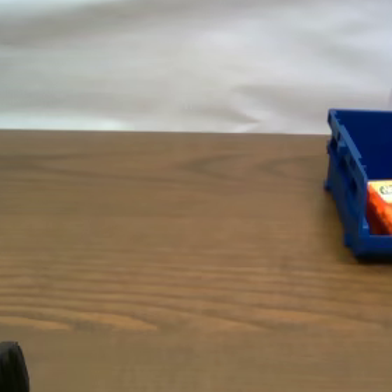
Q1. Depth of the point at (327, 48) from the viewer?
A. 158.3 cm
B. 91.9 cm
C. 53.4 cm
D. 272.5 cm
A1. C.

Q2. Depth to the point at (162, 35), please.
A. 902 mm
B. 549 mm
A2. B.

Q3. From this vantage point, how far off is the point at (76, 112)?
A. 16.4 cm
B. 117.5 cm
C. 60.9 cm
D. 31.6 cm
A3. C.

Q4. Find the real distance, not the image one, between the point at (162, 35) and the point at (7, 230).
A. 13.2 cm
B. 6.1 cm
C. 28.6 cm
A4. C.

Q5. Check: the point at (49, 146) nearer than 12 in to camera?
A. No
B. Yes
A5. A.

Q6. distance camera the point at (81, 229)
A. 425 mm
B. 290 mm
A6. A.

